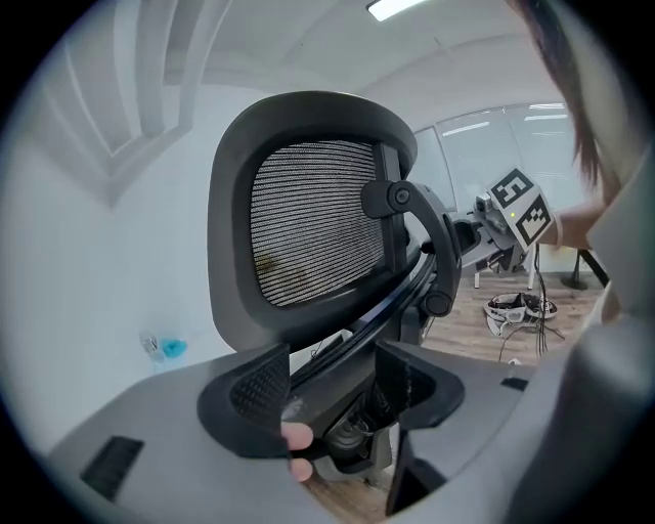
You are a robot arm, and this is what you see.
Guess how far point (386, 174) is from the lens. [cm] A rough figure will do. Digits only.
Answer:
11
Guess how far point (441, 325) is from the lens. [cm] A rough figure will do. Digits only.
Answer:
120
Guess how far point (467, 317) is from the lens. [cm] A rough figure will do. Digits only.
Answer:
115
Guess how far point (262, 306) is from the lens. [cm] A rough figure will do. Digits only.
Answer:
9
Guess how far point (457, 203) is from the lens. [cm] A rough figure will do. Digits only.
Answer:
177
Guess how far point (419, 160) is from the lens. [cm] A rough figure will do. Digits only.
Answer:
190
